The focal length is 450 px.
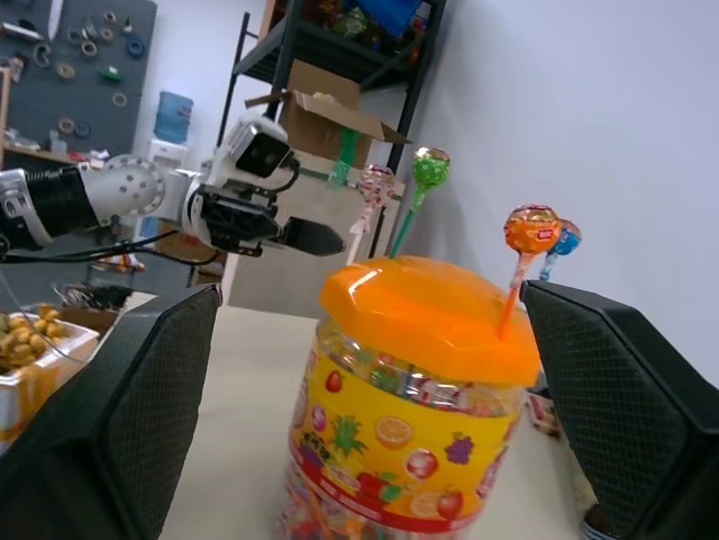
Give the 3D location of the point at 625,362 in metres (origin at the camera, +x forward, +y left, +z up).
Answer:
(0.066, -0.041, -0.014)

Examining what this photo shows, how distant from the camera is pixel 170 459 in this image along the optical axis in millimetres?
74

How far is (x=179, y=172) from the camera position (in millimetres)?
409

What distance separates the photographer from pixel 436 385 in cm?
24.5

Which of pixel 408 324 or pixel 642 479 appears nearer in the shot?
pixel 642 479

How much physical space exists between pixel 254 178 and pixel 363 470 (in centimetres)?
25.9

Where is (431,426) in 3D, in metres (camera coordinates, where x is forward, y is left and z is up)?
(0.248, -0.044, -0.089)

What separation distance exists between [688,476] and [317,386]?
23.8 centimetres

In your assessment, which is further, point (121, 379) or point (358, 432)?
point (358, 432)

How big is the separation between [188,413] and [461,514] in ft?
0.804

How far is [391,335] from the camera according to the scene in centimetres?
24.9

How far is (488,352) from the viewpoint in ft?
0.809

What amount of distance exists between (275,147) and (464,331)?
228 millimetres

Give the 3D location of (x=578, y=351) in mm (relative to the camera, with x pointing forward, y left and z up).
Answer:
(79, -40, -15)

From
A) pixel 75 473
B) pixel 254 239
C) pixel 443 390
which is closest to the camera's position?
pixel 75 473

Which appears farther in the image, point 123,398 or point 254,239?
point 254,239

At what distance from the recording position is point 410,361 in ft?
0.806

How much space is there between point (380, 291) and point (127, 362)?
0.209 meters

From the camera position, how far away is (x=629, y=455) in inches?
2.59

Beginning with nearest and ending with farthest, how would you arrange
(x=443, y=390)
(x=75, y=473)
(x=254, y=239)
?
(x=75, y=473)
(x=443, y=390)
(x=254, y=239)

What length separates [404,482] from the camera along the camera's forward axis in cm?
25.5

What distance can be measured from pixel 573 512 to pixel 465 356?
1.076ft

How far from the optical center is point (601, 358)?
2.84 inches
